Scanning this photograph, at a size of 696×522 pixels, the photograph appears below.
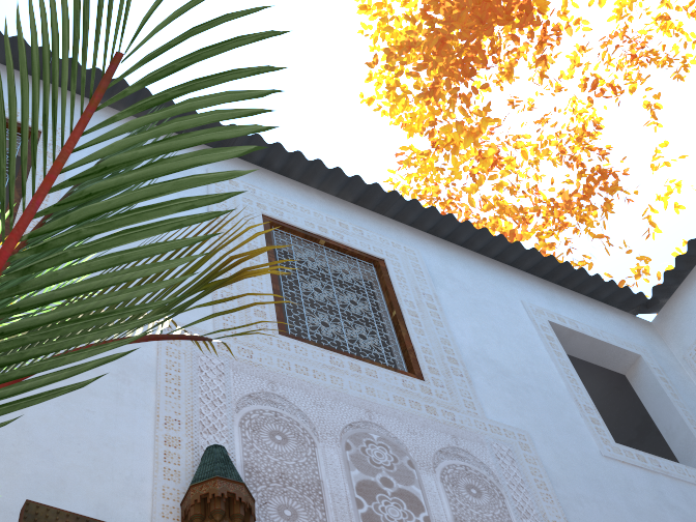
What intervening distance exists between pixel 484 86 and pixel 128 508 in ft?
25.3

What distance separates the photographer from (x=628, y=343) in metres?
5.05

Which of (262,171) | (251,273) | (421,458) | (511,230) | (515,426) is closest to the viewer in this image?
(251,273)

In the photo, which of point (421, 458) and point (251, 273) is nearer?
point (251, 273)

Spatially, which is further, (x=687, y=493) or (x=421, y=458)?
(x=687, y=493)

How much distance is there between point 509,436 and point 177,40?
2869 mm

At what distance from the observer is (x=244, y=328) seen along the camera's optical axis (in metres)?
3.32

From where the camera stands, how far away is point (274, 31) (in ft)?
3.30

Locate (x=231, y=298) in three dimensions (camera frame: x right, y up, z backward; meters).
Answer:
(-0.17, -0.05, -1.30)

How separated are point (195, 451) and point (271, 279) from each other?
4.05 ft

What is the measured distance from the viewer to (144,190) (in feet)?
3.12

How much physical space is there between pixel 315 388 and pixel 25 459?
45.1 inches

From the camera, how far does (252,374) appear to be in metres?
3.09

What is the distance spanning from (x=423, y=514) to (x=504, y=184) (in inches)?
252

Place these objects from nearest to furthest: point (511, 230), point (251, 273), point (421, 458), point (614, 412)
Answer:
1. point (251, 273)
2. point (421, 458)
3. point (614, 412)
4. point (511, 230)

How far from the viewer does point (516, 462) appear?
3406mm

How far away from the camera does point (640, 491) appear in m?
3.69

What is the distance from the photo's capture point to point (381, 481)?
115 inches

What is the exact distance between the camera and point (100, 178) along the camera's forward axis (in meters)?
1.25

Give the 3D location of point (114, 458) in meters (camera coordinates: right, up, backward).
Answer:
(-0.64, -0.54, -2.45)

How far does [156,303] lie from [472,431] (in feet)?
8.77

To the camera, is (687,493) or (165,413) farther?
(687,493)

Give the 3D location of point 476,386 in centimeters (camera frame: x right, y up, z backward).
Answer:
(54, -53, -379)
